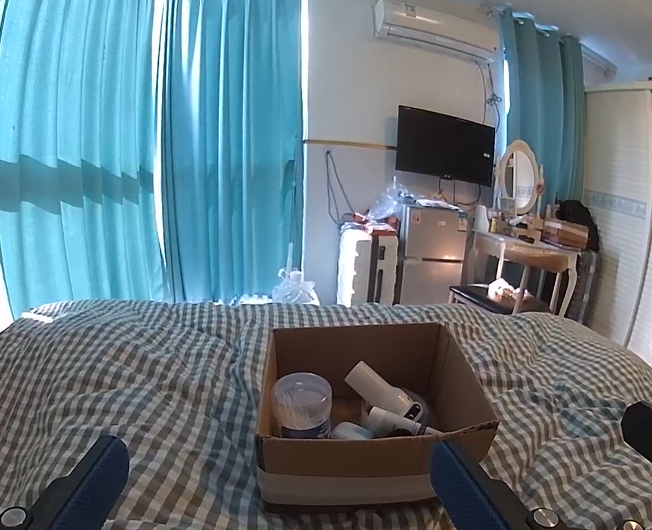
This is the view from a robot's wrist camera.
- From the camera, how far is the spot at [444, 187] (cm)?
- approximately 241.2 cm
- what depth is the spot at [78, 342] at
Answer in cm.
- approximately 44.0 cm
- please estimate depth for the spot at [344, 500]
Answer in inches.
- approximately 11.5 in
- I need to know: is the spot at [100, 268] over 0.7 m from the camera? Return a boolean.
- true
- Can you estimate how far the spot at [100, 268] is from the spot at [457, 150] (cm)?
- approximately 221.8 cm
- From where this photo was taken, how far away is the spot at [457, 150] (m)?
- approximately 2.319 m
